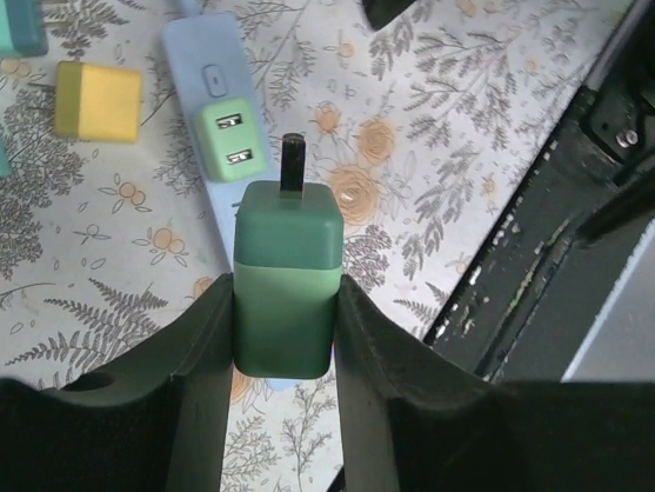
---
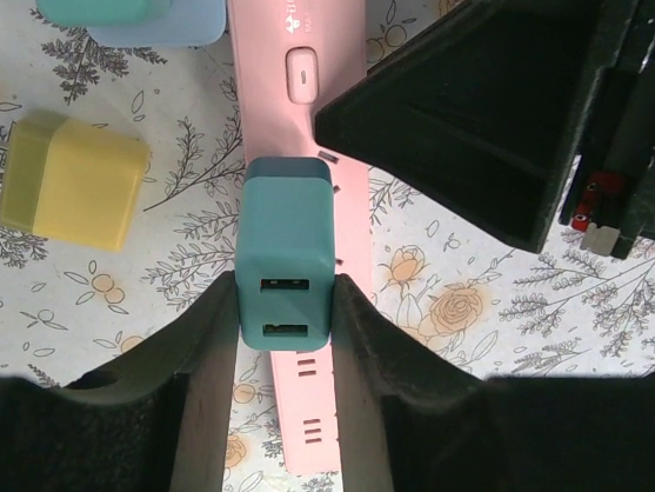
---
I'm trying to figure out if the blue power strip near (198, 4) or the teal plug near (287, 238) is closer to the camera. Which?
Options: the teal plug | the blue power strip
the teal plug
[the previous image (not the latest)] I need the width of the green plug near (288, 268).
2.6 cm
